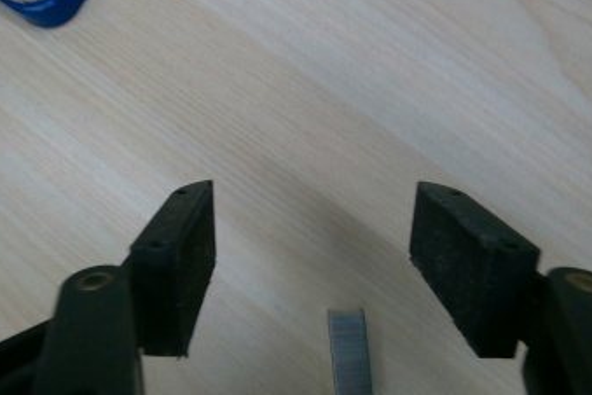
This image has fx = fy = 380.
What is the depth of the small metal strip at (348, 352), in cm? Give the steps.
Physical size: about 1.2 cm
Endpoints: (333, 354), (367, 351)
Apparent size = sqrt((367 - 333)^2 + (354 - 351)^2) = 34 px
Distance = focal length * physical size / apparent size = 380 * 1.2 / 34 = 13.4 cm
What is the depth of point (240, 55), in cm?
14.6
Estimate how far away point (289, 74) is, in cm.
14.4
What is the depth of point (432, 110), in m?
0.138
